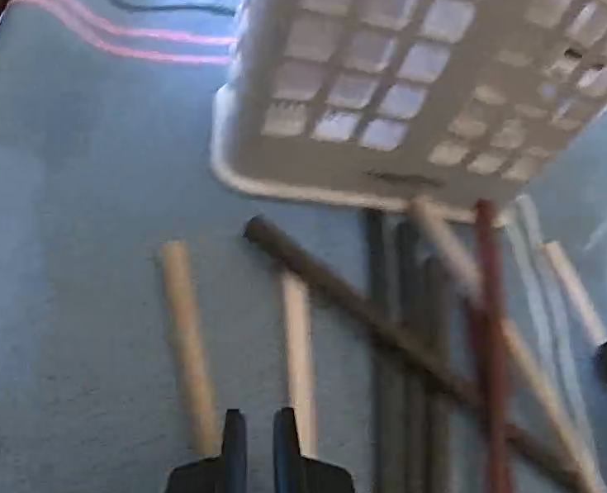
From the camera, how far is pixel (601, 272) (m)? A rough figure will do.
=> roughly 0.23 metres
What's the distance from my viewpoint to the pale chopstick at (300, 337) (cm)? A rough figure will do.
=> roughly 16 centimetres
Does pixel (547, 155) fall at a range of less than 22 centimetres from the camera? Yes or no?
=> yes
